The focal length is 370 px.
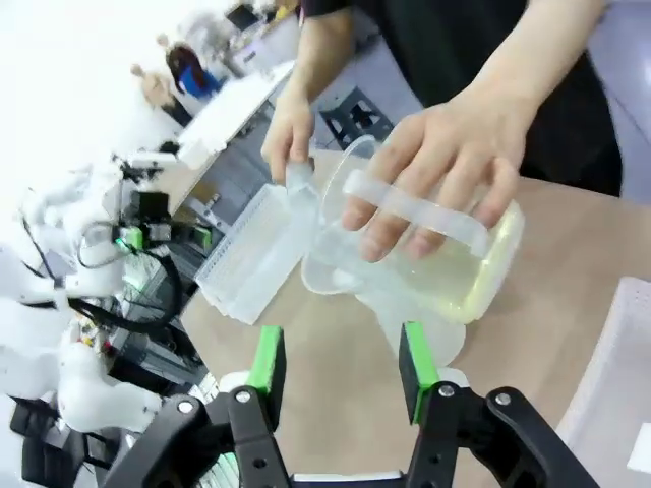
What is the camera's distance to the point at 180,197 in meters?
1.57

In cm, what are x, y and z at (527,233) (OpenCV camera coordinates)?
(28.4, -2.4, 47.3)

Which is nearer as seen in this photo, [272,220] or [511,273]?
[511,273]

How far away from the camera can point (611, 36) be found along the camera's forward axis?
1.66 metres

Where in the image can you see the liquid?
[458, 286]

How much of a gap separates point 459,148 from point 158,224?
432mm

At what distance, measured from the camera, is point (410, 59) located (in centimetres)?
49.4

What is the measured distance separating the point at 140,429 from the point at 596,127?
1083mm

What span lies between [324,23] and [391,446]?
0.63m

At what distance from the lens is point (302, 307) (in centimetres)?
66.9

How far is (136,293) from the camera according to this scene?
5.352ft

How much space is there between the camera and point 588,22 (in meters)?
0.25

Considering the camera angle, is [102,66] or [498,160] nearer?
[498,160]

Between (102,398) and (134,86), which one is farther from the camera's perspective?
(134,86)

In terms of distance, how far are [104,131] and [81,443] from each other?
353.2 cm

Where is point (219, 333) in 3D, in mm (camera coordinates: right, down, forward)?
(-240, 185, 778)

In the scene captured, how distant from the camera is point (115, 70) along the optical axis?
11.520 feet

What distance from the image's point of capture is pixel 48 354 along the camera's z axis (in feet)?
1.99
